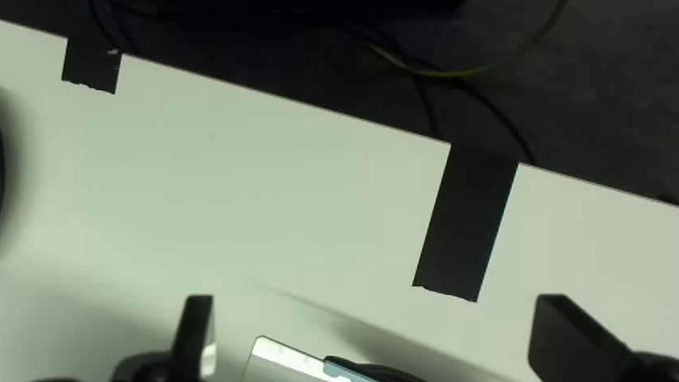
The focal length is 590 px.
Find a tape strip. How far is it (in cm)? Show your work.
Location: (477, 180)
Edge pixels: (443, 292), (485, 151)
Apparent span = sqrt((485 - 443)**2 + (292 - 151)**2) = 147 px
Real span ~ 11.2 cm
Depth = focal length * real span / apparent span = 590 * 11.2 / 147 = 45.0 cm
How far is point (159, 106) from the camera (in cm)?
48.7
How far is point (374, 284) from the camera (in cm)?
47.4
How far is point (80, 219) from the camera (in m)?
0.519
